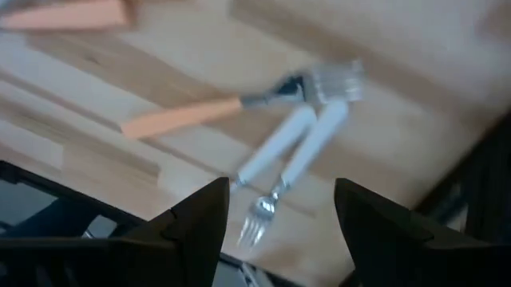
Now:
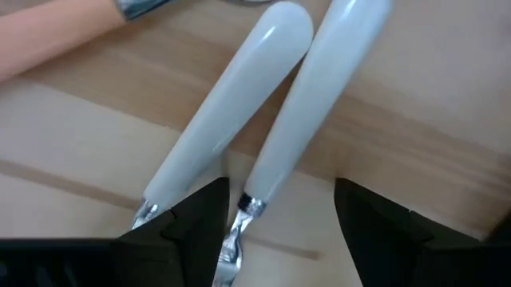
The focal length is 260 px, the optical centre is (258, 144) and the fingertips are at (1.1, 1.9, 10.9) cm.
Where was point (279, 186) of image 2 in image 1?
[296, 178]
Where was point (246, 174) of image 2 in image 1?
[281, 170]
